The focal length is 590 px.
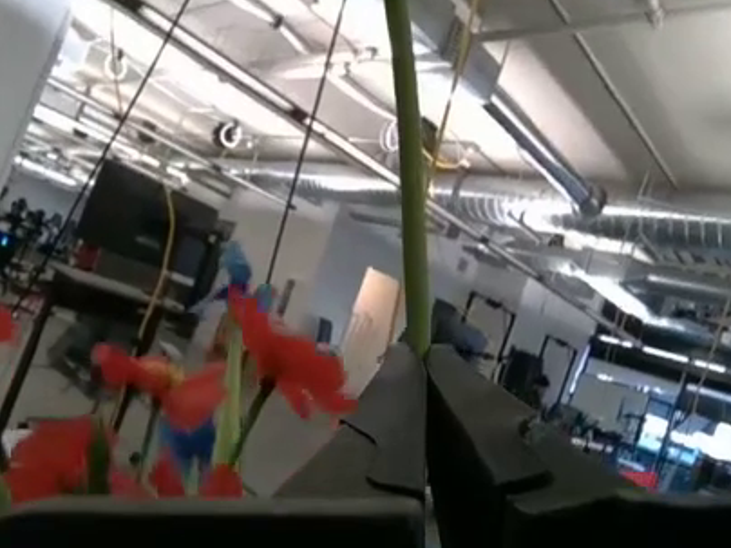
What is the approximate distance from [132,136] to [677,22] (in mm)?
4032

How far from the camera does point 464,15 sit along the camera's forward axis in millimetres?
3421

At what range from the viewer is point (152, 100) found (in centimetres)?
498.6

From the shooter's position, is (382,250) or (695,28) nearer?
(695,28)

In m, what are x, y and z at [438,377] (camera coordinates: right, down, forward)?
(0.011, 0.016, 0.090)

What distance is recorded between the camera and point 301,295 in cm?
518.8

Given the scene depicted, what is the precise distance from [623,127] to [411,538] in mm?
4466

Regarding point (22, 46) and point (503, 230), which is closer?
point (22, 46)

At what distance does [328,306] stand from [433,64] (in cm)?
241.6

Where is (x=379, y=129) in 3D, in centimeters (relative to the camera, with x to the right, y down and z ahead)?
(11.3, -118.7, 484.2)

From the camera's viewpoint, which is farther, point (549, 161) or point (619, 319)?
point (619, 319)

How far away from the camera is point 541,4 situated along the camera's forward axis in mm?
3204

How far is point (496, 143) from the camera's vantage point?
4718mm

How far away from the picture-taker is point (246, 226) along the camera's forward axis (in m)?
5.25

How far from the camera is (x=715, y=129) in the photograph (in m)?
3.66

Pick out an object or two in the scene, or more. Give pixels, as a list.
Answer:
- thin green stem (402,151)

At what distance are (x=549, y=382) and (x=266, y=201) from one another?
295.4cm

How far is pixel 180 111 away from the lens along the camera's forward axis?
5.06 metres
